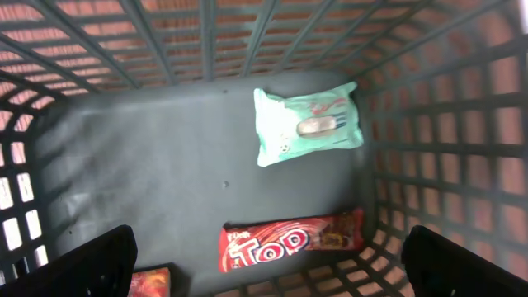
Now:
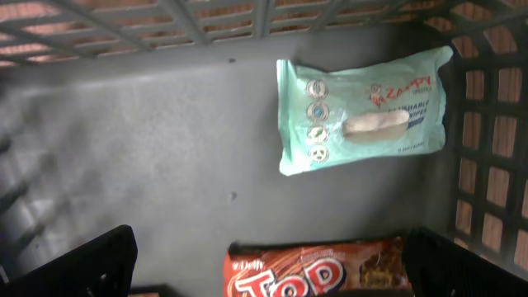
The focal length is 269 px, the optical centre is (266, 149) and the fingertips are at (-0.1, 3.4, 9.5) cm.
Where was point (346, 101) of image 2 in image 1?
[297, 112]
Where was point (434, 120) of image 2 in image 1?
[352, 124]
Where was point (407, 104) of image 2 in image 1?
[334, 113]
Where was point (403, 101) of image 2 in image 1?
[331, 112]
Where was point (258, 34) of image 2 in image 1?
[243, 74]
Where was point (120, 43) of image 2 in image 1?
[157, 78]
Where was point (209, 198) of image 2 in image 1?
[208, 187]
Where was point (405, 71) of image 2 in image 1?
[330, 96]
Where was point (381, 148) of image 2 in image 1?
[322, 142]
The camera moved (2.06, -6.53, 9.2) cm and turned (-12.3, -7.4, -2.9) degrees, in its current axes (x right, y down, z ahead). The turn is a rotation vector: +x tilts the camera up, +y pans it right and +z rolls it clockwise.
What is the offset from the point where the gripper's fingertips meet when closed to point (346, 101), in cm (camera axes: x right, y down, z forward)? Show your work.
In image 1: (297, 112)
Lens distortion: small
Corrected for the turn = (297, 112) rotated by (12.3, 7.4, 2.9) degrees = (339, 51)
Shift in y = 51 - 101 = -50 px
Pixels from centre = 51 - 149 = -98 px
Depth = (focal length * move down - pixels from centre * move ahead) / shift = (269 * (-6.53) - (-98) * 9.2) / (-50) = (-1756.57 - (-901.6)) / (-50) = -854.97 / (-50) = 17.1 cm
Right of the camera = (x - centre x) * depth / focal length = (346 - 266) * 17.1 / 269 = 5.1 cm
Down from the camera = (y - centre y) * depth / focal length = (101 - 149) * 17.1 / 269 = -3.1 cm
From the fingertips = (right, down, depth) - fingertips = (5.1, -3.1, 17.1) - (-0.1, 3.4, 9.5) = (5.2, -6.5, 7.6) cm
Between the fingers? no
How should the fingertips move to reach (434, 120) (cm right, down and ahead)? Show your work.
In image 1: (352, 124)
Lens distortion: small
Corrected for the turn = (352, 124) rotated by (12.3, 7.4, 2.9) degrees = (400, 66)
Shift in y = 66 - 120 = -54 px
Pixels from centre = 66 - 149 = -83 px
Depth = (focal length * move down - pixels from centre * move ahead) / shift = (269 * (-6.53) - (-83) * 9.2) / (-54) = (-1756.57 - (-763.6)) / (-54) = -992.97 / (-54) = 18.4 cm
Right of the camera = (x - centre x) * depth / focal length = (434 - 266) * 18.4 / 269 = 11.5 cm
Down from the camera = (y - centre y) * depth / focal length = (120 - 149) * 18.4 / 269 = -2.0 cm
From the fingertips = (right, down, depth) - fingertips = (11.5, -2.0, 18.4) - (-0.1, 3.4, 9.5) = (11.6, -5.4, 8.9) cm
Between the fingers? no
